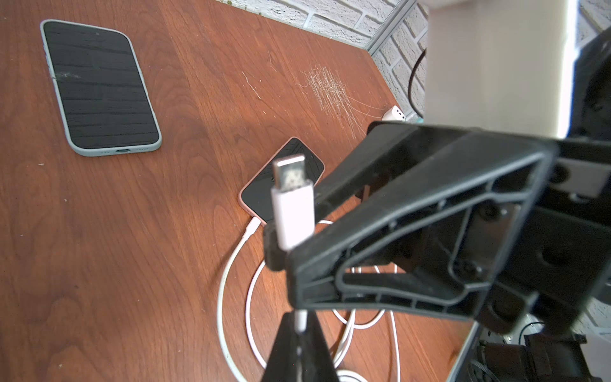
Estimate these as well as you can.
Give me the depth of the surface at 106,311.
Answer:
6.7 in.
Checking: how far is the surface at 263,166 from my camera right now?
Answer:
11.9 in.
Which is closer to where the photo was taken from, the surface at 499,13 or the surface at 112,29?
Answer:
The surface at 499,13.
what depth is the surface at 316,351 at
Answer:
2.7 in.
